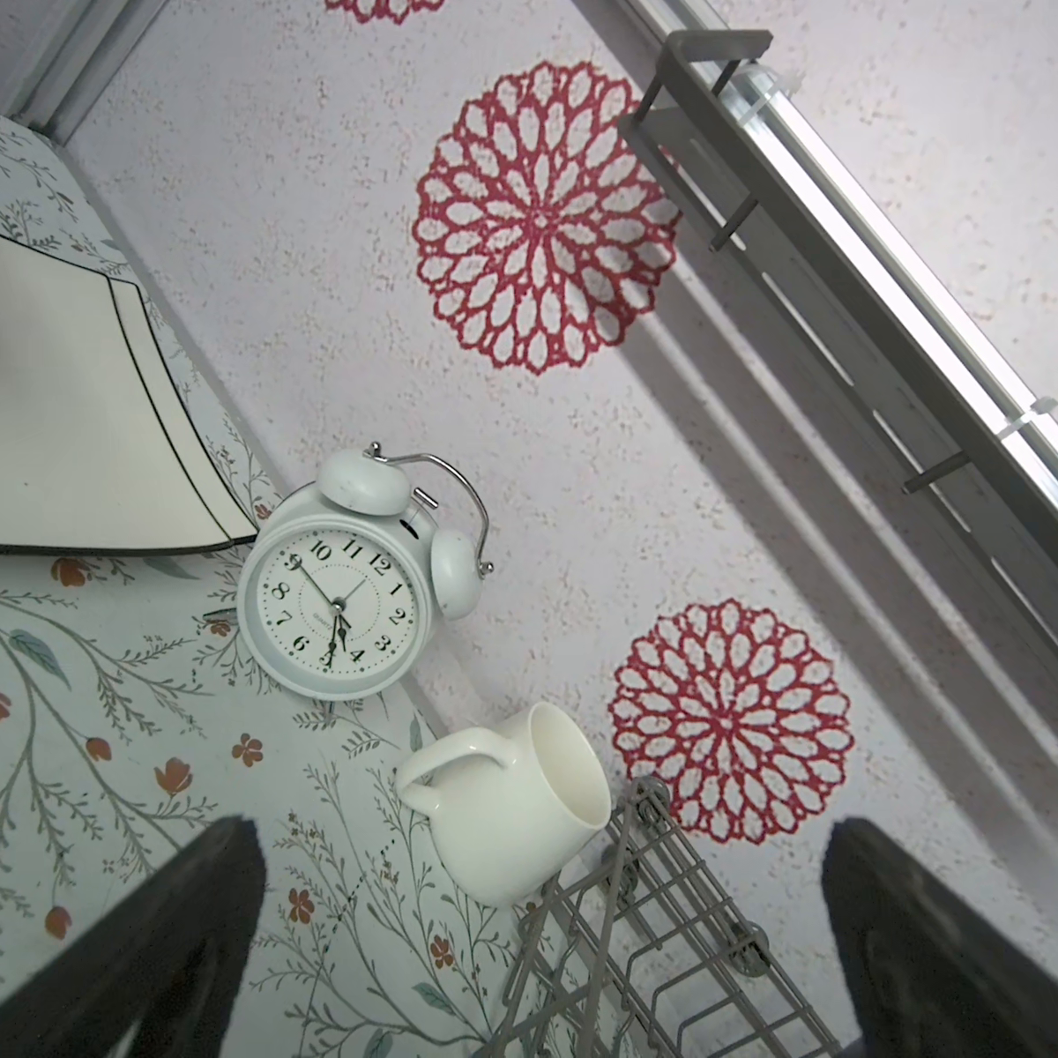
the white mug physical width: 115 millimetres
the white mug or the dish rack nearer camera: the white mug
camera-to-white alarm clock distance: 323 millimetres
